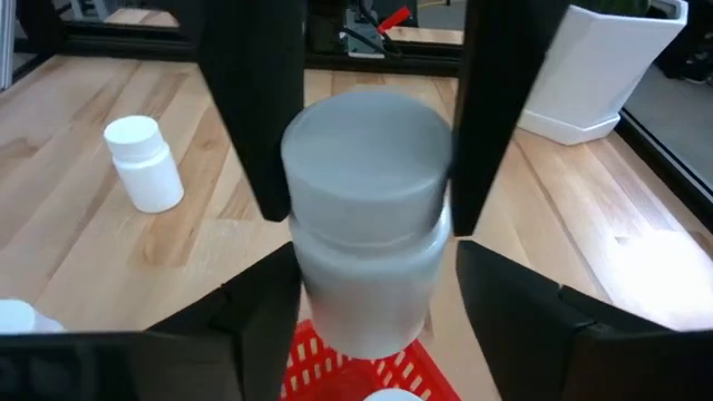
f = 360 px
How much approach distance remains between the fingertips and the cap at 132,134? Approx. 16.2 centimeters.
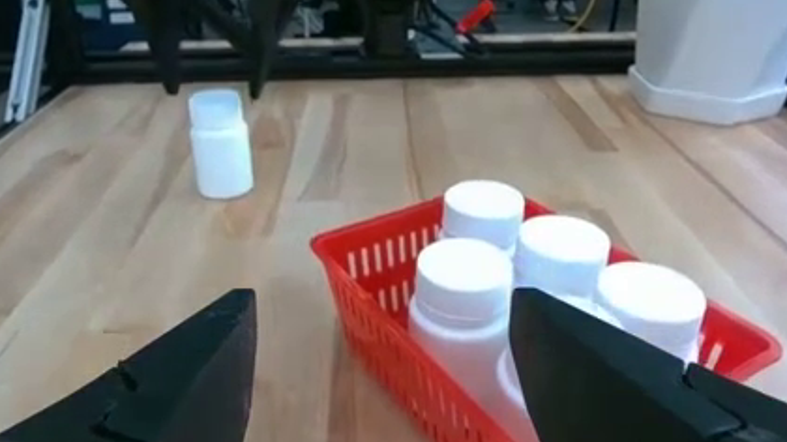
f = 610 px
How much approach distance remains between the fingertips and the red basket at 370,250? Approx. 17.2 centimeters.
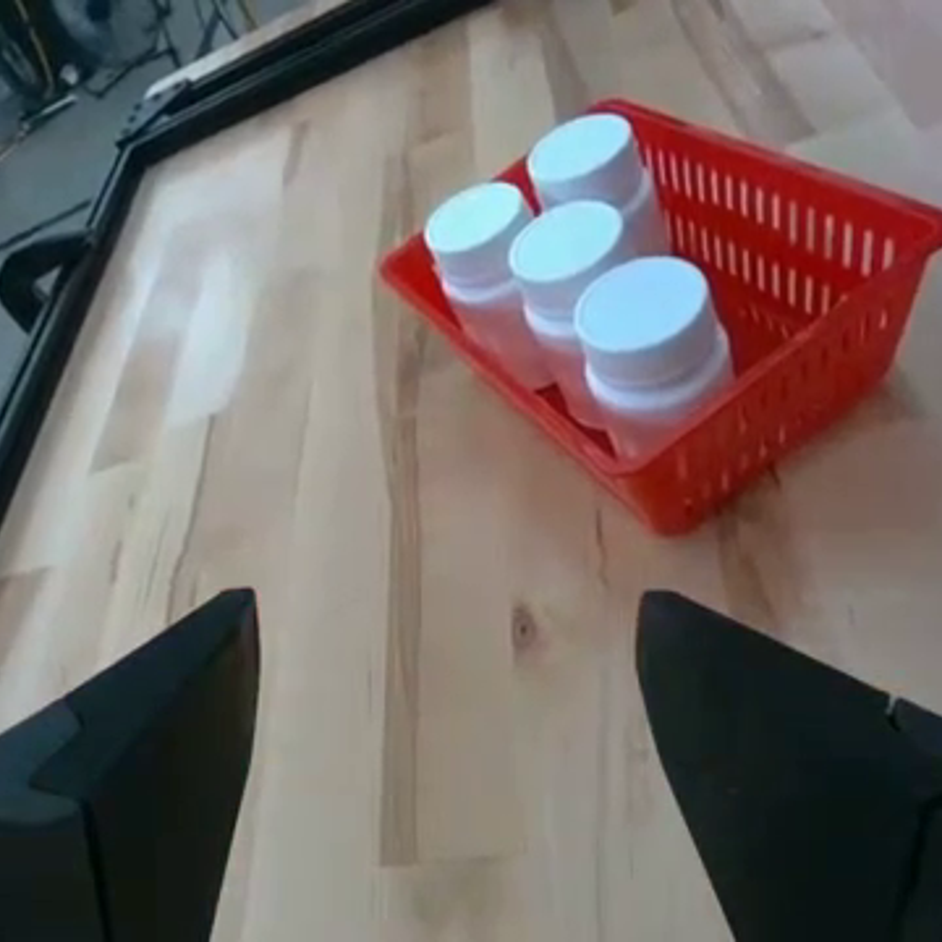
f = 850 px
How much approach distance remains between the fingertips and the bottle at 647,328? Approx. 12.3 centimeters.
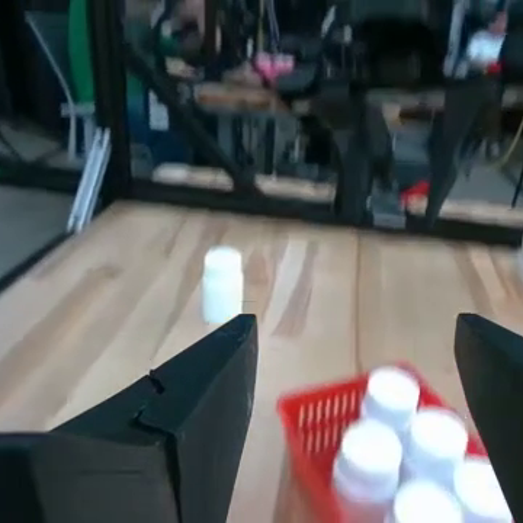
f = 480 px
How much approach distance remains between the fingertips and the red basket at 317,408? Approx. 18.3 centimeters.
